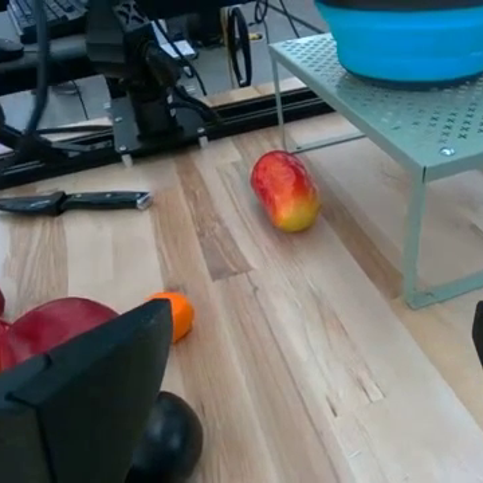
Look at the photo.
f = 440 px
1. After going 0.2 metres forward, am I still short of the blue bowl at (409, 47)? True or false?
True
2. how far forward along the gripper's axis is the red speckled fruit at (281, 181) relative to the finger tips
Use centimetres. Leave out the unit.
33.3
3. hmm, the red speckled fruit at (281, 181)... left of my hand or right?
left
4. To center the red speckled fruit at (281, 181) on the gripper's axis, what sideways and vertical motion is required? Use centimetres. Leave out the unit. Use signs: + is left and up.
1.5, -3.8
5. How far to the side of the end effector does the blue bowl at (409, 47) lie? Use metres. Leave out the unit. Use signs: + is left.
-0.081
